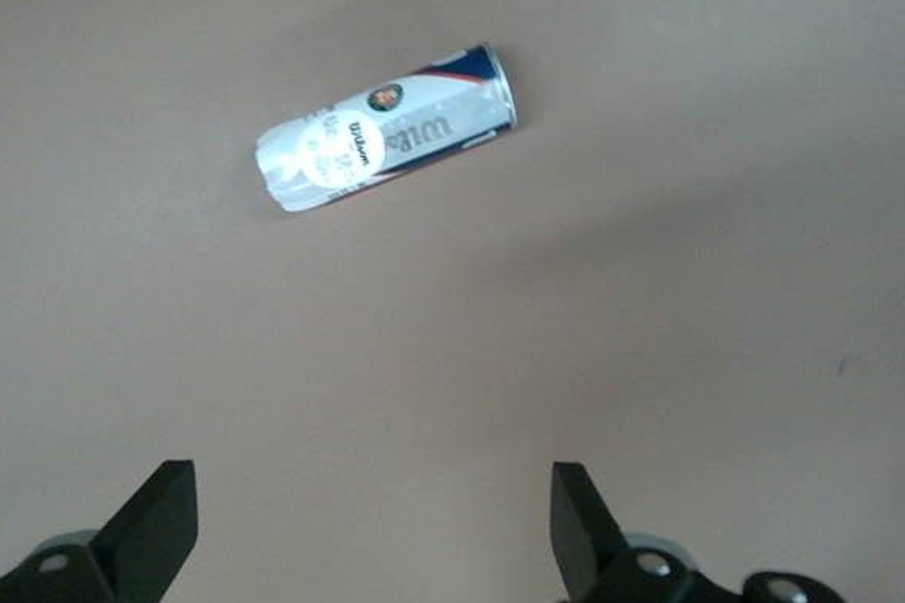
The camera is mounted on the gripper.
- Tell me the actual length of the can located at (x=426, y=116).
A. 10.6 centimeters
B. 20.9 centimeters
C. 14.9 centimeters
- B.
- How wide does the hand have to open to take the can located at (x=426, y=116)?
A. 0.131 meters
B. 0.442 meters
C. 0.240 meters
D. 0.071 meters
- D.
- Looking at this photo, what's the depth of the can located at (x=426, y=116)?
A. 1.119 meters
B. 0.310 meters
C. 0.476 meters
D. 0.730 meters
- C.
